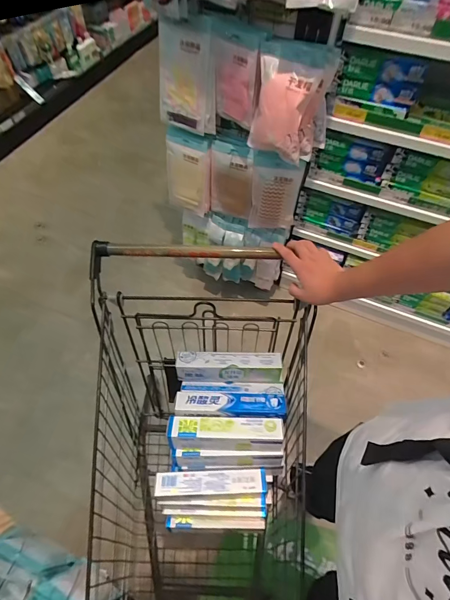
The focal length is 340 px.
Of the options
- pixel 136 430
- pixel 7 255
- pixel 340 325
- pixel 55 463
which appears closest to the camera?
pixel 136 430

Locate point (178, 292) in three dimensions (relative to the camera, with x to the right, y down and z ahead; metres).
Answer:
(-0.234, -0.039, 1.707)

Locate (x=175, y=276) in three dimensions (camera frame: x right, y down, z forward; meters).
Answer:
(-0.244, -0.113, 1.666)

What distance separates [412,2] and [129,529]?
135.7 cm

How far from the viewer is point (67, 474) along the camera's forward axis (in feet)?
4.109

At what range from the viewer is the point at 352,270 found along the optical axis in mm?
572

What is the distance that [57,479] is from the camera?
48.78 inches

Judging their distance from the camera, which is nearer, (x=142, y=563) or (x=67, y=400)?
(x=142, y=563)

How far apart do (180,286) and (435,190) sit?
1112mm

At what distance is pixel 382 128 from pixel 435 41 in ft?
0.716

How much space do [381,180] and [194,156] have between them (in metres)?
0.613

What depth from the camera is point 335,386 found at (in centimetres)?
146.1

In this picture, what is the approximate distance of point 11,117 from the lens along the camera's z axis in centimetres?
223.2

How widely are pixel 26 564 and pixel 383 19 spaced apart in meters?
1.378

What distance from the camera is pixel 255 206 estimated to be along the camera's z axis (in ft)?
3.739

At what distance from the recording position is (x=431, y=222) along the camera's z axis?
114.3 centimetres

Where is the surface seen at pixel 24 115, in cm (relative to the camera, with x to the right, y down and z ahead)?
(-132.4, -122.3, 226.0)

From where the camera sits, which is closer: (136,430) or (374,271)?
(374,271)

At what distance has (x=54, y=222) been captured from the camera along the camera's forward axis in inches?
76.39

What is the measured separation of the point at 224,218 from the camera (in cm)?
129.3

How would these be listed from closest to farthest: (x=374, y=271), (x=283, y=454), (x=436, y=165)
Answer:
(x=374, y=271)
(x=283, y=454)
(x=436, y=165)

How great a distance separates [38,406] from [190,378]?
88.9 centimetres

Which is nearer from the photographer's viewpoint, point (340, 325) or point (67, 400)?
point (67, 400)
